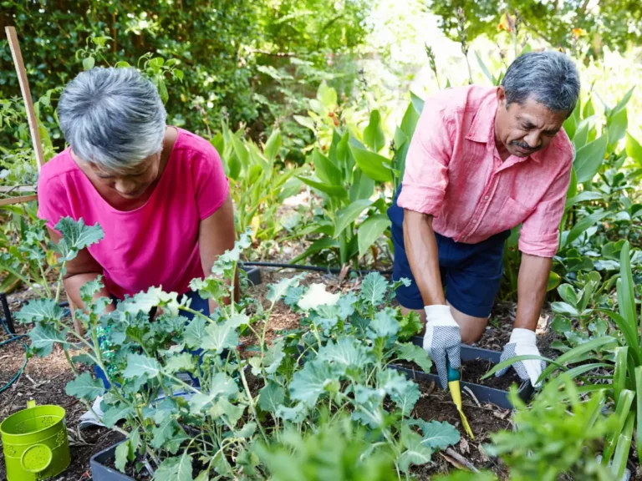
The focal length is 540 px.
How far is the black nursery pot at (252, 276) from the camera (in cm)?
272.9
